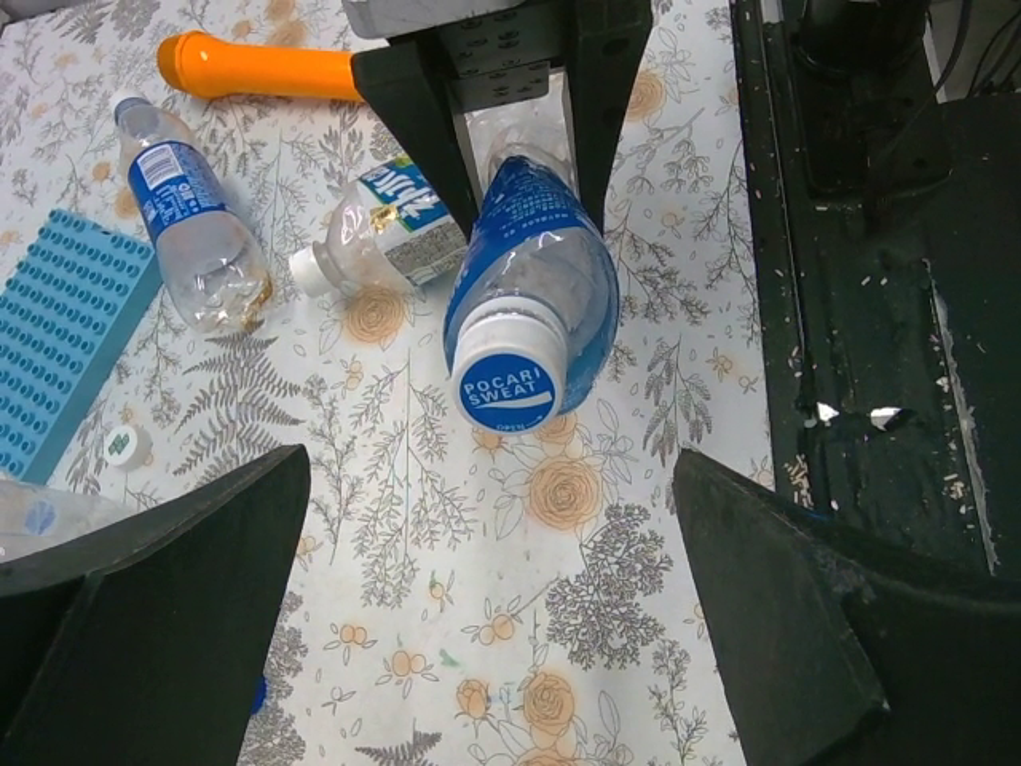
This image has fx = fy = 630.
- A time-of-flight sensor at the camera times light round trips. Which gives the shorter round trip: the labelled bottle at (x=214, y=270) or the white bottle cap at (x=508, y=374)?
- The white bottle cap
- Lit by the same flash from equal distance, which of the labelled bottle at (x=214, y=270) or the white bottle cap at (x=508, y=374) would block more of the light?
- The labelled bottle
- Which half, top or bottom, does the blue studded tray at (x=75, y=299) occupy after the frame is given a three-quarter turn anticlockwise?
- Top
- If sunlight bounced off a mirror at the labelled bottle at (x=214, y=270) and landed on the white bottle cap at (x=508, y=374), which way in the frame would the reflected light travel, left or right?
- Right
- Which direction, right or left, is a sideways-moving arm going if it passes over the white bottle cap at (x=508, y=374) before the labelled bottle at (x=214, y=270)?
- Left
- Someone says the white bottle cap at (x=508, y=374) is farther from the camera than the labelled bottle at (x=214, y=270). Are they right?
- No
